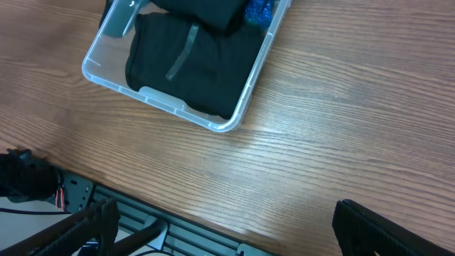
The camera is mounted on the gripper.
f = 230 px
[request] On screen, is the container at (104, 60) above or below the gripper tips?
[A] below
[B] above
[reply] B
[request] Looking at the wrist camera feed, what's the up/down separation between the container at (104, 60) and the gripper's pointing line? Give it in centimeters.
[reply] 1.1 cm up
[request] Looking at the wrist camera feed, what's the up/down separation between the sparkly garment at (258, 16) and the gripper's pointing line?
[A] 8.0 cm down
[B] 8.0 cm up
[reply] B
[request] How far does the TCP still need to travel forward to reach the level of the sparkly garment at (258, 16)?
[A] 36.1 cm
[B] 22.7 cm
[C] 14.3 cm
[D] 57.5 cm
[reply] A
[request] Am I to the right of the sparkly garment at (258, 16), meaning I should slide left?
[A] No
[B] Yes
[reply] A
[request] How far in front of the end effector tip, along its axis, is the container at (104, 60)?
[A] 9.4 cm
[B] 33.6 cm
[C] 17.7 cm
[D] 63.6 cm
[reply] B
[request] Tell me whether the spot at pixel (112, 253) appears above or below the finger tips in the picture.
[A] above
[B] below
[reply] B
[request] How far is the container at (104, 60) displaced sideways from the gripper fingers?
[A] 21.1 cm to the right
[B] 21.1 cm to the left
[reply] B
